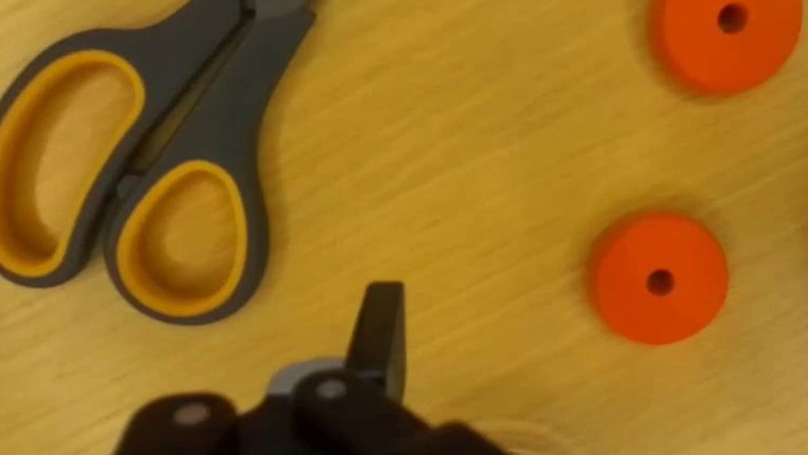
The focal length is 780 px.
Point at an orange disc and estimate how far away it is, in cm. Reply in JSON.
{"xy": [729, 2], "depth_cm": 19.5}
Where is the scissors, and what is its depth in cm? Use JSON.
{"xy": [236, 29], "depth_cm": 19.2}
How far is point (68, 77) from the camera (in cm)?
19.5
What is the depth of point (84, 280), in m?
0.21
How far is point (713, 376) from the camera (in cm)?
22.7
